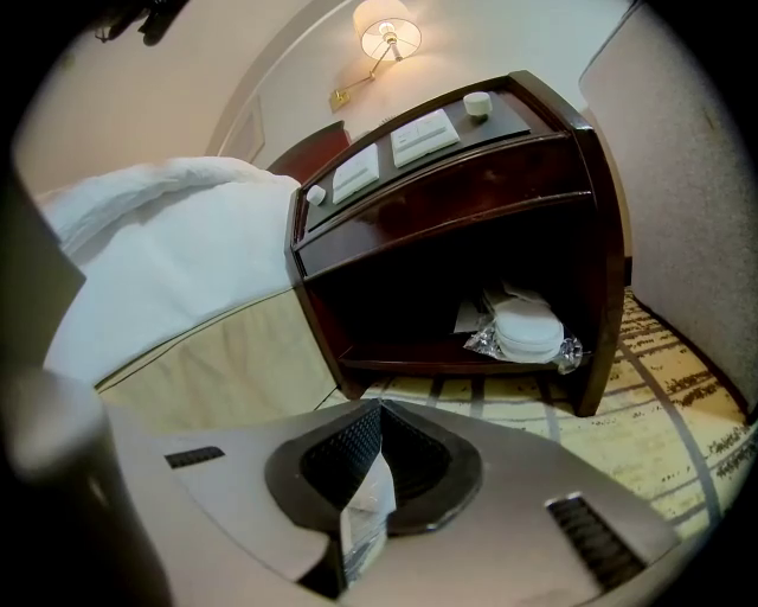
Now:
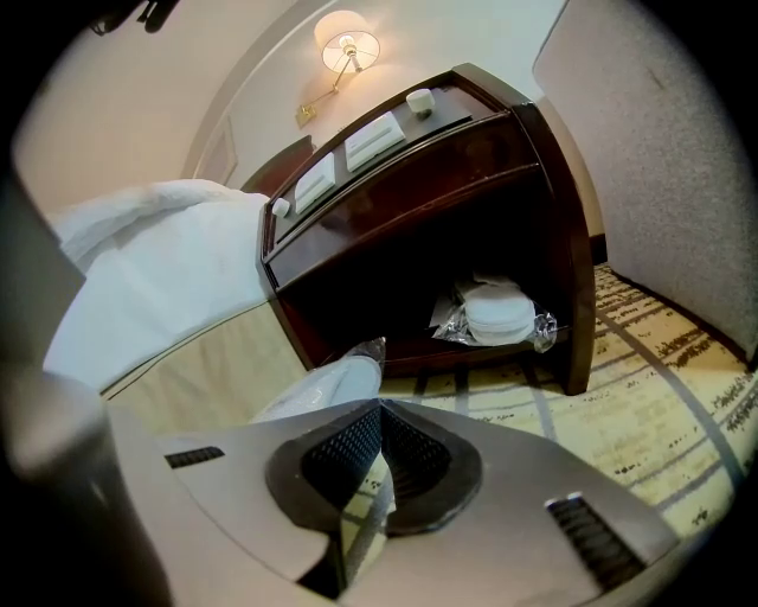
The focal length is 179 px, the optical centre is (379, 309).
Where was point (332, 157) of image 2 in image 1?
[375, 149]
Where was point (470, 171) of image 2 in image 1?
[524, 187]
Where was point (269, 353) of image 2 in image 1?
[290, 341]
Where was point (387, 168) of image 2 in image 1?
[439, 171]
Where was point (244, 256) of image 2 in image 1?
[273, 241]
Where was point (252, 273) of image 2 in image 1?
[280, 258]
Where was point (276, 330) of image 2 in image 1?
[299, 318]
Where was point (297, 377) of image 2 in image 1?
[316, 367]
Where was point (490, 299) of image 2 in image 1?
[521, 315]
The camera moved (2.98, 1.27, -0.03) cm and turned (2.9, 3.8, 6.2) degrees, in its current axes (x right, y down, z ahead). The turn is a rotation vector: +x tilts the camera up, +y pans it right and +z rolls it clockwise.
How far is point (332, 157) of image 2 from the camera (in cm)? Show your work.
In image 1: (375, 149)
Lens distortion: too large to triangulate
Depth ≈ 24.0 cm
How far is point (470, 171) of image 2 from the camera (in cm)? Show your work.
In image 1: (524, 187)
Lens distortion: too large to triangulate
Depth ≈ 15.0 cm
